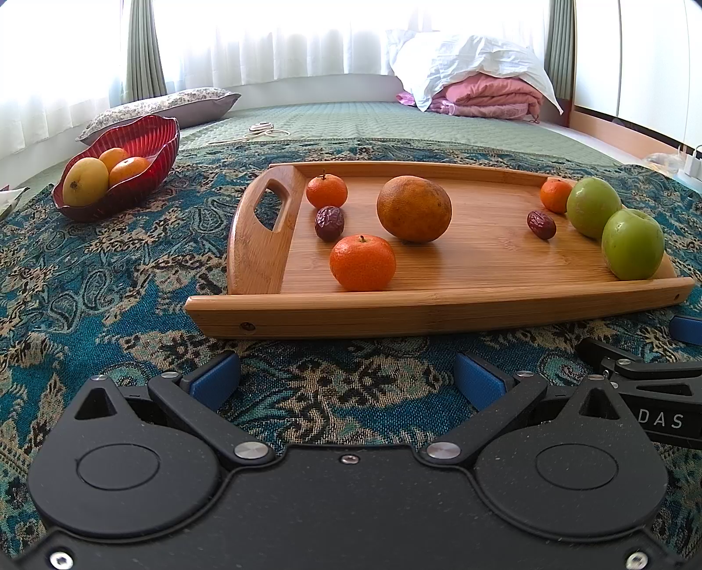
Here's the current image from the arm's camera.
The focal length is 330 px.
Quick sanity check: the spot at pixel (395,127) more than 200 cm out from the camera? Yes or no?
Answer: no
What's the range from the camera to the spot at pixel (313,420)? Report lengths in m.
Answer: The depth is 0.125 m.
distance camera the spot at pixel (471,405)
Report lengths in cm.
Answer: 12.9 cm, roughly.
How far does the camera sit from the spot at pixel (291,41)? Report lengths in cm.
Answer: 129.3 cm from the camera.
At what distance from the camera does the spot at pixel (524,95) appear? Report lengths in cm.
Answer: I'd estimate 111.5 cm.
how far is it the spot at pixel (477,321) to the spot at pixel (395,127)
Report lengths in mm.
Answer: About 753 mm.
